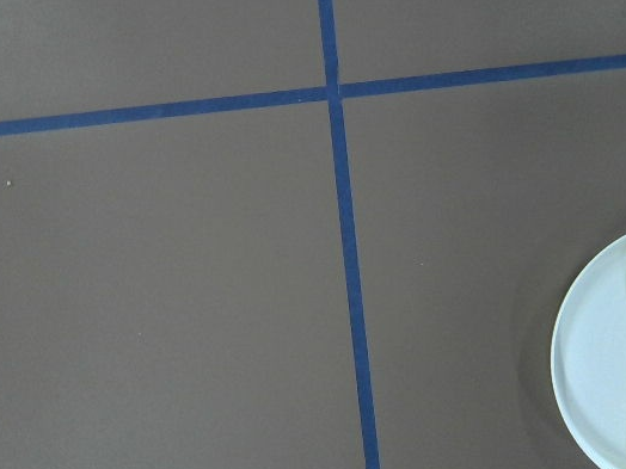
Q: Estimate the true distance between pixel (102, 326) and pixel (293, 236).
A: 15.3cm.
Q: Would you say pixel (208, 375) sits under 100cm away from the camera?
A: Yes.
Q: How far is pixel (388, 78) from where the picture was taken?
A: 39.4cm.
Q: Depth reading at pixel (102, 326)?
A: 40.1cm.
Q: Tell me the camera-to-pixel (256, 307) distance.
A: 39.9cm.
